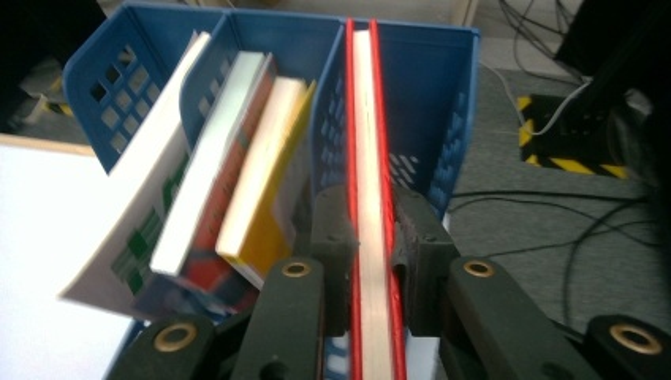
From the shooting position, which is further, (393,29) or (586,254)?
(586,254)

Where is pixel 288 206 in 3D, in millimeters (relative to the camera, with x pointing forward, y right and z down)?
(265, -35, 13)

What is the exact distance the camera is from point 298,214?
0.29 meters

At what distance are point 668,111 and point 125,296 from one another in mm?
1624

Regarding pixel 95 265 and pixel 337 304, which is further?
pixel 95 265

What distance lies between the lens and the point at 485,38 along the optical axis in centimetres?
157.4

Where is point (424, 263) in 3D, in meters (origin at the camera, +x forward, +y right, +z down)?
(0.075, 0.020, 0.016)

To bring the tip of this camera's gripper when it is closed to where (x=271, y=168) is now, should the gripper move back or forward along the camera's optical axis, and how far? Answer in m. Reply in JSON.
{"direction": "forward", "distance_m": 0.111}

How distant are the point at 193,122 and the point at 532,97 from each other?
4.864 ft

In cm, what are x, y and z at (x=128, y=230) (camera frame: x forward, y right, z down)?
(18.8, -11.3, 2.2)

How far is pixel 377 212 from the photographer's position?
0.321ft

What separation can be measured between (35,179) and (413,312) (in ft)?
2.12

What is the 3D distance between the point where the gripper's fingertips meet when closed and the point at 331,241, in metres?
0.04

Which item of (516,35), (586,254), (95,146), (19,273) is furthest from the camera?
(516,35)

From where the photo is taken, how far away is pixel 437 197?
249 millimetres

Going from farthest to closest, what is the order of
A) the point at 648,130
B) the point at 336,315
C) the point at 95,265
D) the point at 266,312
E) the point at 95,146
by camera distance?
the point at 648,130 → the point at 95,146 → the point at 95,265 → the point at 336,315 → the point at 266,312

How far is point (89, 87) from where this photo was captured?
9.13 inches

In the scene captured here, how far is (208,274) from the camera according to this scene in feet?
0.67

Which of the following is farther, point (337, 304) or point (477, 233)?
point (477, 233)

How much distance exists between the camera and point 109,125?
259 millimetres

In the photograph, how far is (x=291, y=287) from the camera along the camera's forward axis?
0.06 m

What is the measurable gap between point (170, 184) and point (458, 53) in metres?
0.20

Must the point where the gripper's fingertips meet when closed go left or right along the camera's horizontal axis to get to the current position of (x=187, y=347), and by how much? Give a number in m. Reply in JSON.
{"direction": "left", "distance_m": 0.031}

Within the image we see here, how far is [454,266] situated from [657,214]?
1.44 metres

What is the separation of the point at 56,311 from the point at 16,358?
56 millimetres

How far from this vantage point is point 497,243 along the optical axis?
1.09 m

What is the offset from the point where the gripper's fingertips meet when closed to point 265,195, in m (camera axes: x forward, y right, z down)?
(0.107, -0.053, -0.003)
